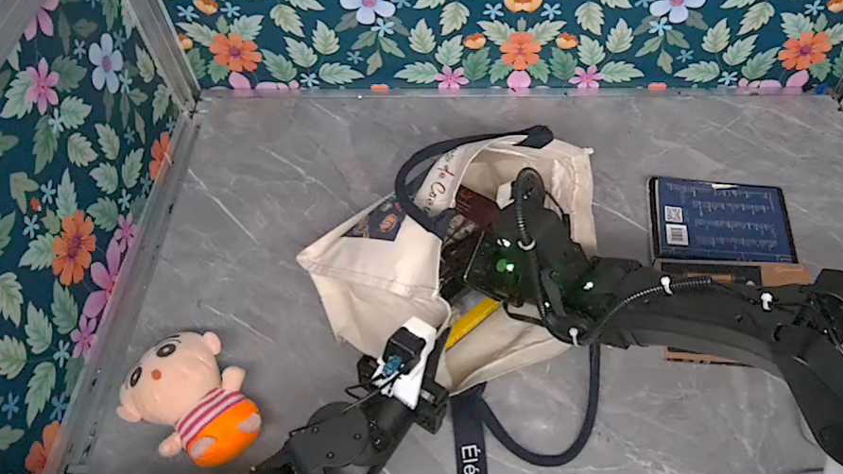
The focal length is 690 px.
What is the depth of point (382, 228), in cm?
83.5
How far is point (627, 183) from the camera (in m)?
1.11
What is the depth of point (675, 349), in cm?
60.6
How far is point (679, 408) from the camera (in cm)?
88.1
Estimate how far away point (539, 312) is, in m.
0.71
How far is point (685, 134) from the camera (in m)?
1.17
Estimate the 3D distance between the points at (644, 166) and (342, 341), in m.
0.55
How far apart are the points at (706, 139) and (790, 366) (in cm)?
72.8
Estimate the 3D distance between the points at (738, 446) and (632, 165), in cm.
44.6
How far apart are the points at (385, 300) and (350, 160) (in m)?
0.37
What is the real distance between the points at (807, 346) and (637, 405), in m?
0.43
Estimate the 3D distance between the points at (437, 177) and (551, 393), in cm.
32.3
